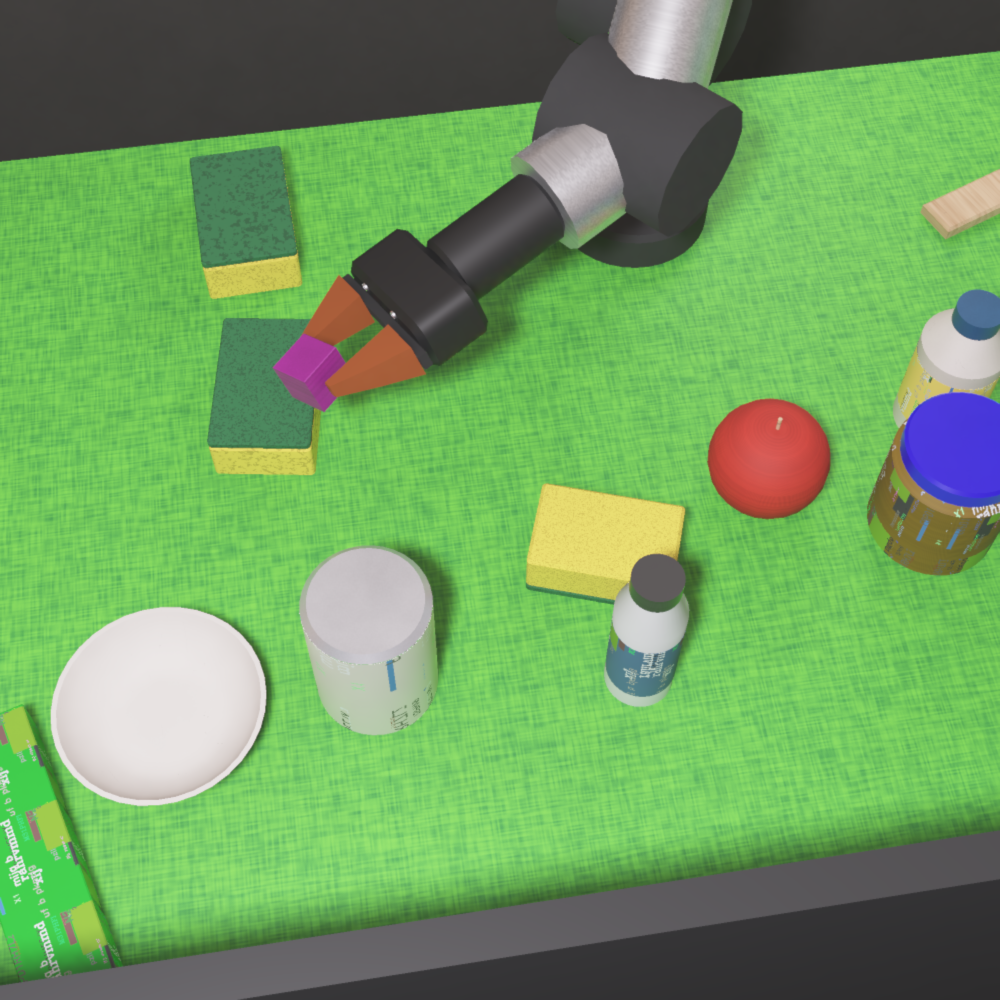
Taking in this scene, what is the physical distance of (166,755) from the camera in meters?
0.905

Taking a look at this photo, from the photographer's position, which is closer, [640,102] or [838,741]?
[640,102]

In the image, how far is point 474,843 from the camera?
882mm

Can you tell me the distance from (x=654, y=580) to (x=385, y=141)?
49.6 centimetres

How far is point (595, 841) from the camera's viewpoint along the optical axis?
0.883m

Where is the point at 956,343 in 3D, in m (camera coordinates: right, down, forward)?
(0.285, -0.098, 0.948)

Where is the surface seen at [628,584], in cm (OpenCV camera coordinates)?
(7.2, 4.7, 85.1)

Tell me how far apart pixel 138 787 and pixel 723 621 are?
0.370 m

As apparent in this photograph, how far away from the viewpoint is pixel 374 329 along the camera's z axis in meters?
1.073

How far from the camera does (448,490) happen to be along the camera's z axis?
100.5cm

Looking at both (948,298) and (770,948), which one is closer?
(770,948)

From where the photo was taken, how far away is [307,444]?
978mm

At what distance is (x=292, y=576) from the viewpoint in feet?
3.187

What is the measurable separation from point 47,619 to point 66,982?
0.387 meters

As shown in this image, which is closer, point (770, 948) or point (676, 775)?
point (770, 948)

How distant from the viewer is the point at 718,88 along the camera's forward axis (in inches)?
47.07

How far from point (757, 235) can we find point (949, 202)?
0.144m

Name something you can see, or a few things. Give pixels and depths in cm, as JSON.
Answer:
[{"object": "bottle", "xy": [954, 354], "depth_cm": 95.0}]
